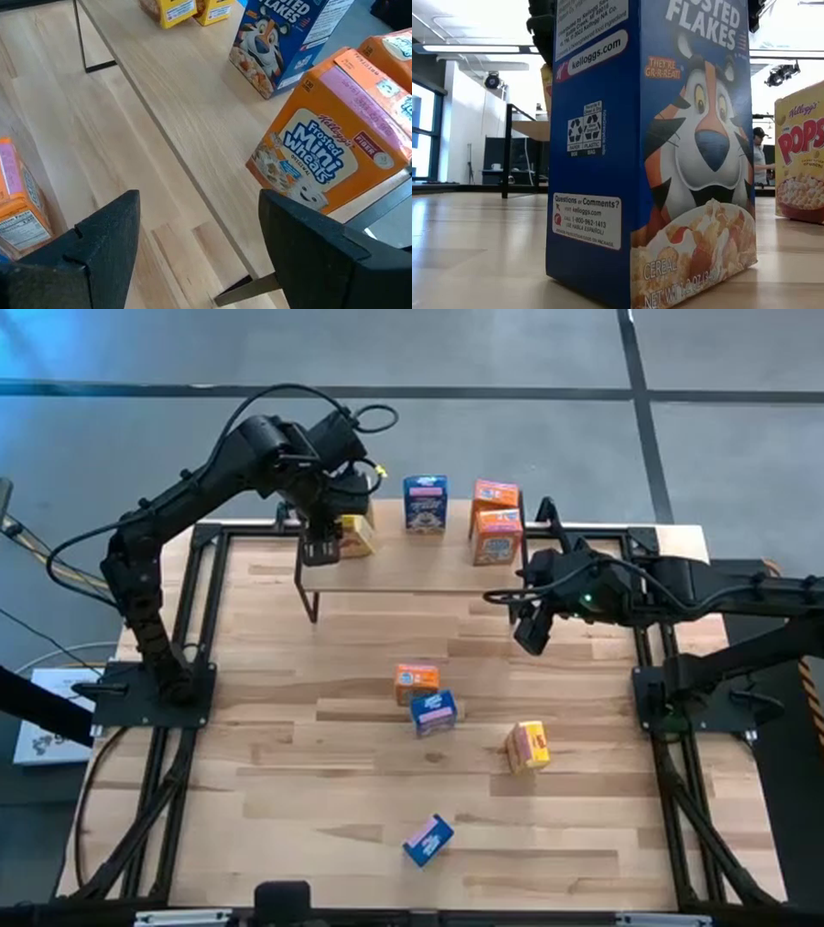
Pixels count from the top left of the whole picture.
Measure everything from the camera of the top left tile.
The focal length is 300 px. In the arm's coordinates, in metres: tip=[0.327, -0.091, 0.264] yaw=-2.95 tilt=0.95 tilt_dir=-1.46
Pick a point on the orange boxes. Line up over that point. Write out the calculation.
Orange boxes: pixel (316, 149)
Going straight down, the gripper lands at: (157, 298)
Gap right in the image ~ 0.081 m
Gap up in the image ~ 0.056 m
Image right, in the arm's axes = (cos(yaw), sin(yaw)) = (cos(-2.95), sin(-2.95)) = (-0.982, -0.190)
Image up, in the arm's axes = (-sin(yaw), cos(yaw)) = (0.190, -0.982)
Move = gap right * image right + gap up * image up = 0.081 * (-0.982, -0.190) + 0.056 * (0.190, -0.982) = (-0.069, -0.070) m
Goal = tip + move = (0.327, -0.091) + (-0.069, -0.070) = (0.258, -0.161) m
Distance to move = sqrt((-0.069)**2 + (-0.070)**2) = 0.098 m
Already lined up (within 0.02 m)? 0.098 >= 0.02, so no
